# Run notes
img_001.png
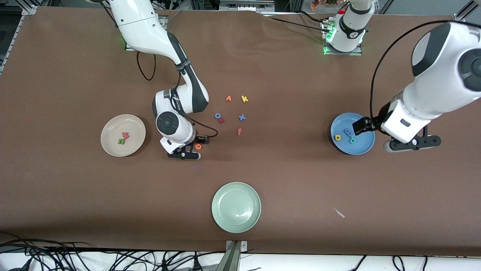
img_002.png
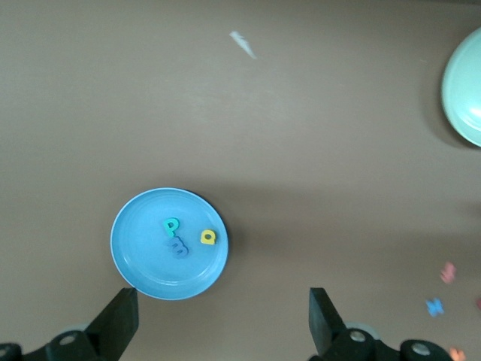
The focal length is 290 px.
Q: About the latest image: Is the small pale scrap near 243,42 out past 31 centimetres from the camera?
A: yes
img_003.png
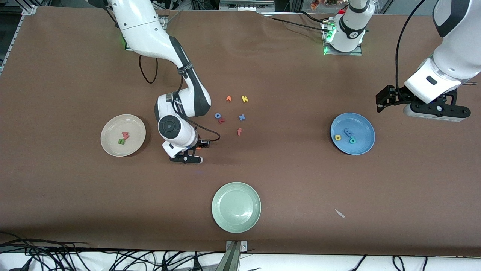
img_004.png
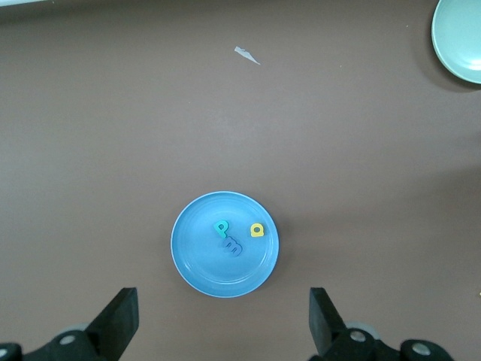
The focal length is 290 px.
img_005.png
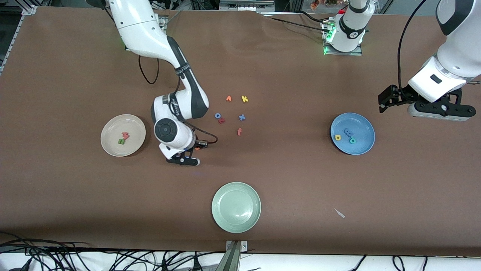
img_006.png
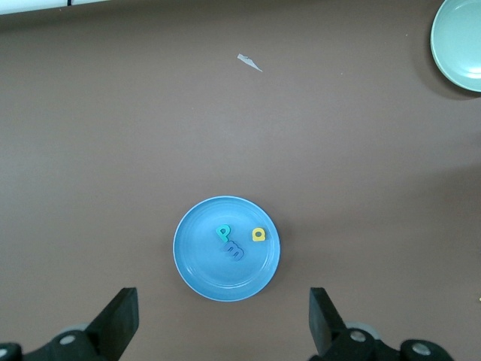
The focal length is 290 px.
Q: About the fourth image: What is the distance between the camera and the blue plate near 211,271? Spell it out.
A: fifty-five centimetres
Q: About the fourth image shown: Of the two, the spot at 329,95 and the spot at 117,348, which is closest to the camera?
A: the spot at 117,348
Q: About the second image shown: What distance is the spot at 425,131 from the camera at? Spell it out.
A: forty-nine centimetres
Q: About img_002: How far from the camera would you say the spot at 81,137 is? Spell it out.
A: forty-nine centimetres
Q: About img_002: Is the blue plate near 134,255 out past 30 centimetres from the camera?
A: yes
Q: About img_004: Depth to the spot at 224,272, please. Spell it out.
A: fifty-five centimetres
